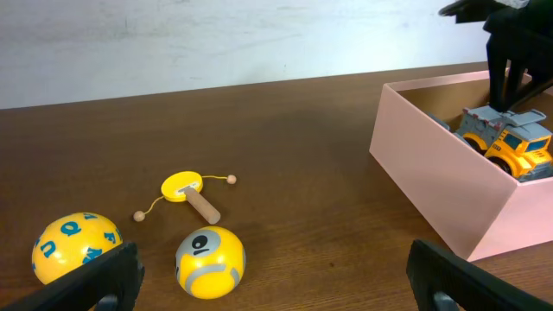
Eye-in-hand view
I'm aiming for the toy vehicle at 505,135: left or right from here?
right

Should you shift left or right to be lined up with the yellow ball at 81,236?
left

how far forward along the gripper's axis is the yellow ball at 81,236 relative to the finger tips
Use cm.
approximately 10.1 centimeters

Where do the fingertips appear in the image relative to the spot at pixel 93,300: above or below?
above

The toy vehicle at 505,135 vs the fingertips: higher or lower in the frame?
higher

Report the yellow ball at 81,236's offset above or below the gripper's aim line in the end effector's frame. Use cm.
down: 8.4 centimeters

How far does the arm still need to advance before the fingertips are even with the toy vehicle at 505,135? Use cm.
approximately 23.1 centimeters

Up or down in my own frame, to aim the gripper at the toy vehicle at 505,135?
down

